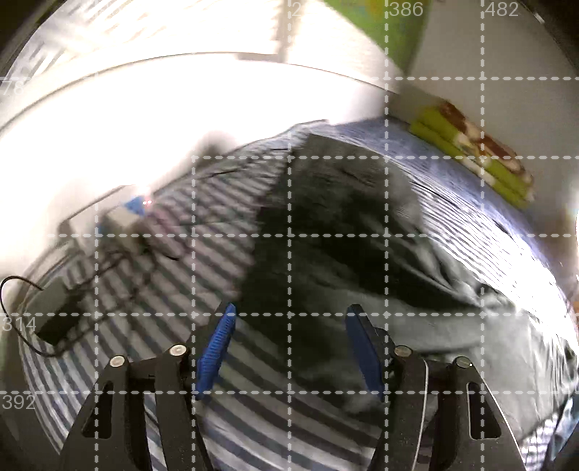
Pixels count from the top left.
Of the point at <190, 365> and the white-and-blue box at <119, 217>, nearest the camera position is the point at <190, 365>.
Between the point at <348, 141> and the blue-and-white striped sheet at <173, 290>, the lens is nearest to the blue-and-white striped sheet at <173, 290>.
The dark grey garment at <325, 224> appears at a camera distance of 237 millimetres.
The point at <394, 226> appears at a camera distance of 254 millimetres.
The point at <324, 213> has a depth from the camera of 243 millimetres.
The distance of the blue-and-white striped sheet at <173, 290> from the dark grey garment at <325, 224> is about 178 millimetres.
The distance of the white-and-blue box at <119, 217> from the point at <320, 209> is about 239 millimetres.
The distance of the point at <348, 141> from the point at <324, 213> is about 490 millimetres.
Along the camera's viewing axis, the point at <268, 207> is 234 millimetres out.
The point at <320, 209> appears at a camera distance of 246 millimetres.
